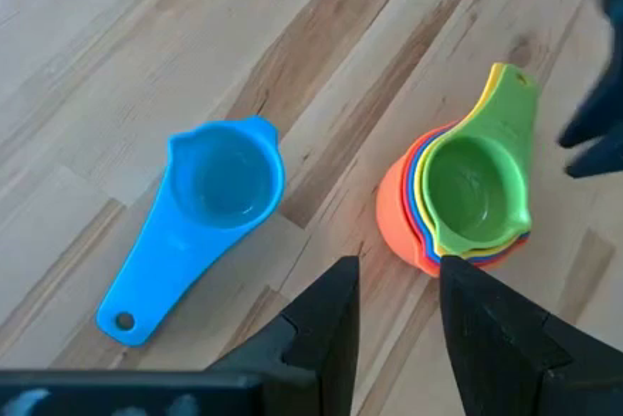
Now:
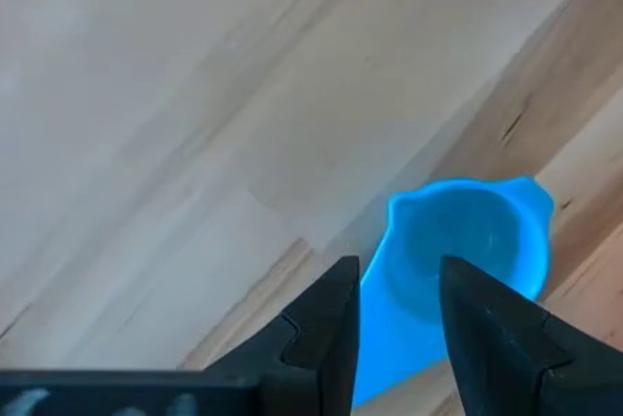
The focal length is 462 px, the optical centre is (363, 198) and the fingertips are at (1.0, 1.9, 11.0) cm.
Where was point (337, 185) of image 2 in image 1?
[137, 156]
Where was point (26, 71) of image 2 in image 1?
out of view
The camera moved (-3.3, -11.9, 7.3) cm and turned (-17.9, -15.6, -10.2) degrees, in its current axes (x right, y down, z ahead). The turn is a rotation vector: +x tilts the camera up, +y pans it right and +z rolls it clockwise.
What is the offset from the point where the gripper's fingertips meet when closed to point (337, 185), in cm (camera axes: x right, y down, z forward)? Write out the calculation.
Same point in image 1: (137, 156)
Lens distortion: small
With the camera's turn undone = (137, 156) rotated by (17.9, 15.6, 10.2) degrees = (289, -18)
Shift in y = -18 − 185 = -203 px
Pixels from centre = -18 − 198 = -216 px
Depth = (focal length × move down − pixels from centre × move ahead) ÷ shift = (462 × (-11.9) − (-216) × 7.3) ÷ (-203) = (-5497.8 − (-1576.8)) ÷ (-203) = -3921 ÷ (-203) = 19.3 cm
Right of the camera = (x − centre x) × depth ÷ focal length = (337 − 363) × 19.3 ÷ 462 = -1.1 cm
Down from the camera = (y − centre y) × depth ÷ focal length = (185 − 198) × 19.3 ÷ 462 = -0.5 cm
From the fingertips = (right, down, depth) − fingertips = (-1.1, -0.5, 19.3) − (1.0, 1.9, 11.0) = (-2.1, -2.4, 8.3) cm
Is that point where the fingertips would close? no
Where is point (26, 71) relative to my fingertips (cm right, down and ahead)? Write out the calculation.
Same point in image 1: out of view, so can't triangulate
Estimated depth ≈ 17.7 cm
Right of the camera ≈ -13.1 cm
Down from the camera ≈ -4.9 cm
From the fingertips = (right, down, depth) − fingertips = (-13.1, -4.9, 17.7) − (1.0, 1.9, 11.0) = (-14.1, -6.8, 6.7) cm
Is that point where the fingertips would close? no
